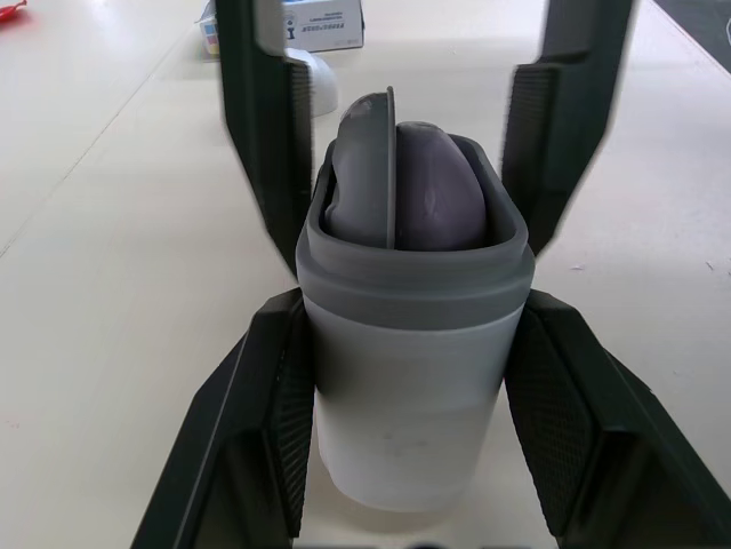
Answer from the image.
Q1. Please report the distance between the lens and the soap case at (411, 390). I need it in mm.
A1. Its depth is about 77 mm.

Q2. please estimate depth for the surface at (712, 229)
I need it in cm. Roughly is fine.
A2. Maybe 18 cm.

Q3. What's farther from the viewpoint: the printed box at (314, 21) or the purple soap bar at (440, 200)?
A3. The printed box is further away.

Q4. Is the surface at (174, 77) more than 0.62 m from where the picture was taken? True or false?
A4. false

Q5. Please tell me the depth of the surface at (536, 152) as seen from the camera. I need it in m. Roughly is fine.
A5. Depth: 0.08 m.

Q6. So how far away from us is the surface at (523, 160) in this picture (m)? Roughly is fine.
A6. Around 0.08 m.

